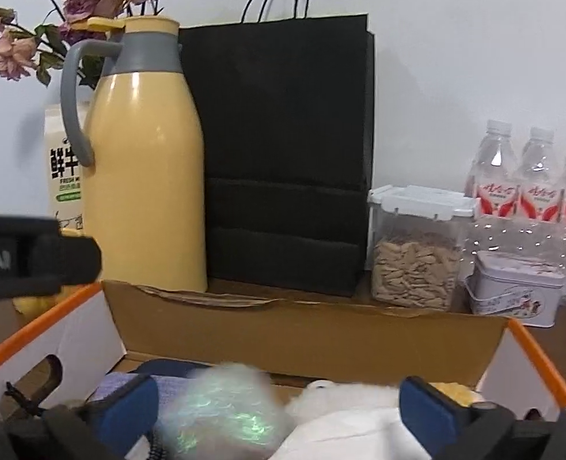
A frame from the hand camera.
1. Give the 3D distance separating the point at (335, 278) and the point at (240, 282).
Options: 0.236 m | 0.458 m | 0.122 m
0.122 m
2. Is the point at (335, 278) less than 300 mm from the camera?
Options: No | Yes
No
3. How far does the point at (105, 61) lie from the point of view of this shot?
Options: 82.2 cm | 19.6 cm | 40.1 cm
40.1 cm
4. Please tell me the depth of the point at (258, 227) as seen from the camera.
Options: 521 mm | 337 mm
521 mm
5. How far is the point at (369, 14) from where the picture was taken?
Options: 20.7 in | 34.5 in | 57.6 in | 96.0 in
20.7 in
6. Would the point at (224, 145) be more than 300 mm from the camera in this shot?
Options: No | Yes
Yes
